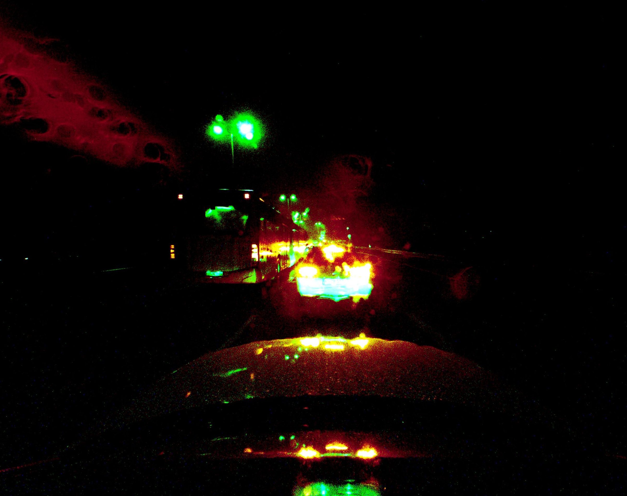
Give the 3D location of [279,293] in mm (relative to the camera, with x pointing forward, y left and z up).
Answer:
(7689, 1022, -1359)

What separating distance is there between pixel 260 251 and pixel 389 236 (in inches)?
1285

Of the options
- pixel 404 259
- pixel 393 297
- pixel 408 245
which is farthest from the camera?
pixel 408 245

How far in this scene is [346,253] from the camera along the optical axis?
567 centimetres

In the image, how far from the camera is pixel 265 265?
782 cm

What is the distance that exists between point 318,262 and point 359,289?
107 centimetres

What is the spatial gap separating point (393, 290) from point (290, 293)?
3.23 metres

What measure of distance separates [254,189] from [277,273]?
398cm

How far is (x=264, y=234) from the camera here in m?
7.76

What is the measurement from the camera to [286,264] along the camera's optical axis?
12.3m

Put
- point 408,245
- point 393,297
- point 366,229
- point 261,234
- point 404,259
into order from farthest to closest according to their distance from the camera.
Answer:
1. point 366,229
2. point 408,245
3. point 404,259
4. point 261,234
5. point 393,297

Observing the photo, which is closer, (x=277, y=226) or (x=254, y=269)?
(x=254, y=269)

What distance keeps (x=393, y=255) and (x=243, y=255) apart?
19.4 metres

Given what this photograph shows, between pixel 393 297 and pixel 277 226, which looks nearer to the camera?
pixel 393 297

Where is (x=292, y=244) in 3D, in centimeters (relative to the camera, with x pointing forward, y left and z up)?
(1469, 124, 22)

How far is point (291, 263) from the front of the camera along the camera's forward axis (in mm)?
14333

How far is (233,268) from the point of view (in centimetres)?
720

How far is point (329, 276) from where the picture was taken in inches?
220

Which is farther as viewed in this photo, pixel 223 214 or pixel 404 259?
pixel 404 259

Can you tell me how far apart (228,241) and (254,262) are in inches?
37.0

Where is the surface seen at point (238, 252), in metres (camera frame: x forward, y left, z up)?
(7.19, 2.10, -0.12)

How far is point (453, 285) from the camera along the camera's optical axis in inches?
329

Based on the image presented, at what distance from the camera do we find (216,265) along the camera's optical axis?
722 centimetres
